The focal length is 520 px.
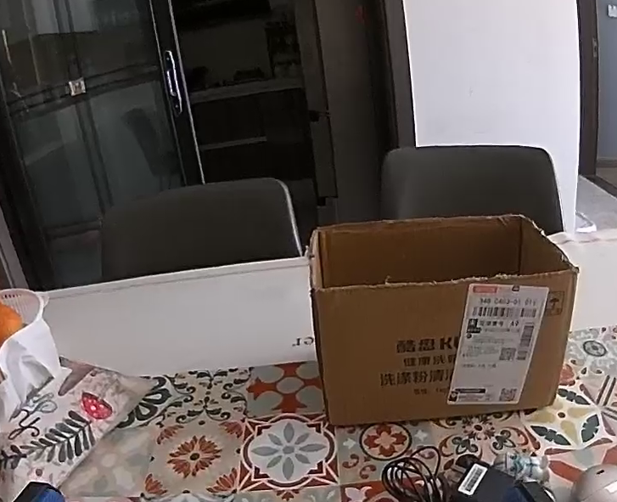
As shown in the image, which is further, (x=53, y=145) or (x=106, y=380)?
(x=53, y=145)

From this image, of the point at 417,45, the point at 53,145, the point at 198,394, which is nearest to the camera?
the point at 198,394

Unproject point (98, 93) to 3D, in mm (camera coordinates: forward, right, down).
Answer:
(1641, -702, -562)

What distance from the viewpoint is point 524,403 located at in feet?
1.517

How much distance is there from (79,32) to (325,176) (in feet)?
3.356

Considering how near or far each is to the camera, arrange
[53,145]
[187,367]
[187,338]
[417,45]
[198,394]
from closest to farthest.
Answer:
[198,394] < [187,367] < [187,338] < [417,45] < [53,145]

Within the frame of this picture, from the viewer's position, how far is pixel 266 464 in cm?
45.4

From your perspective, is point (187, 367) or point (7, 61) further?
point (7, 61)

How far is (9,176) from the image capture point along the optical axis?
1713mm

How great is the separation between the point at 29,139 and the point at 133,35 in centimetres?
53.9

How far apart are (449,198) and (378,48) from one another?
0.811 m

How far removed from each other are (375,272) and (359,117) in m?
1.347

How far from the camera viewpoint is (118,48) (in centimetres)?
158.4

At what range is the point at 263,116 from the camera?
3.205 meters

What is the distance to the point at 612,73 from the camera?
333.2 centimetres

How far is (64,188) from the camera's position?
1770mm

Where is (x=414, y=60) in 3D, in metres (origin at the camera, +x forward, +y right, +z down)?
(1.525, 0.327, -0.596)

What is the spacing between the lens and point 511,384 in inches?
17.76

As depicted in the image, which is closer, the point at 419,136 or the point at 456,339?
the point at 456,339

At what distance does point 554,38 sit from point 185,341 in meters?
1.527

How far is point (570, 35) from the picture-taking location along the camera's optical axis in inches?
58.59

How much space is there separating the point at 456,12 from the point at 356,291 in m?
1.375

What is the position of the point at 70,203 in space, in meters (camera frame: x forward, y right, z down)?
(1.796, -0.872, -0.201)
